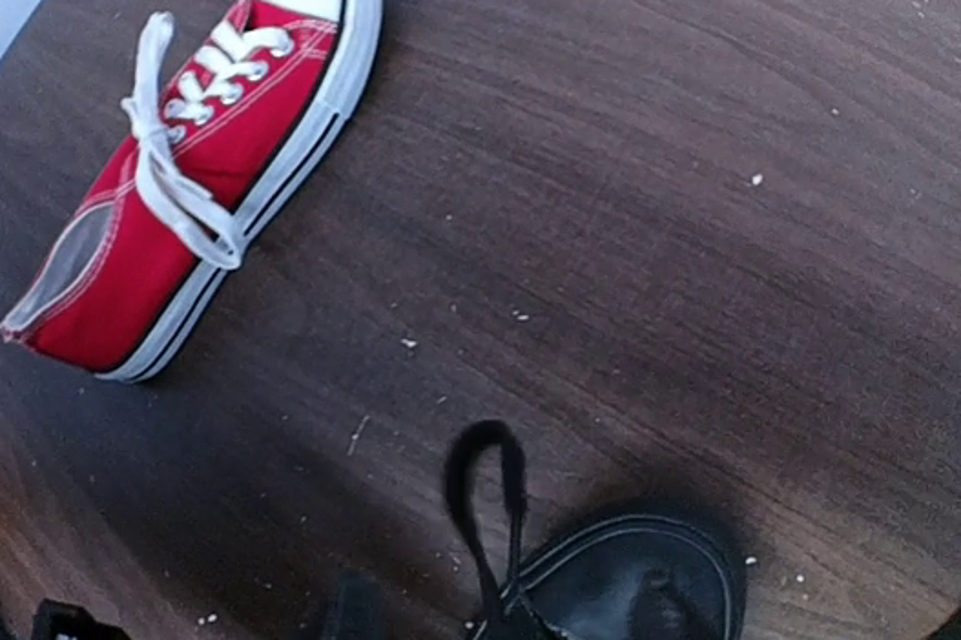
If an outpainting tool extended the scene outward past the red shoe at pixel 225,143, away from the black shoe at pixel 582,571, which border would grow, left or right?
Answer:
left
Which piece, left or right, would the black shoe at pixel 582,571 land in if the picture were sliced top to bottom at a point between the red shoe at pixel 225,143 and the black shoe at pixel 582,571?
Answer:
right
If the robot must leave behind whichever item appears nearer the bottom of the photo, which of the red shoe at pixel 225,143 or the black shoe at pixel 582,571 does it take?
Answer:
the red shoe
